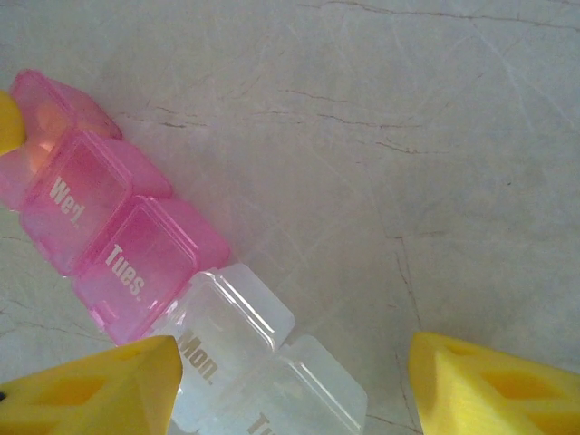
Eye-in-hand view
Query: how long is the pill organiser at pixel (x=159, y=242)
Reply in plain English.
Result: close to 0.042 m
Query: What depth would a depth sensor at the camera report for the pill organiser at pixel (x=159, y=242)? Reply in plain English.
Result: That's 0.095 m.
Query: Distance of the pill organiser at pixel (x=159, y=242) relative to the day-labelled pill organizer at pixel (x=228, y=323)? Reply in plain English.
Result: That's roughly 0.028 m.
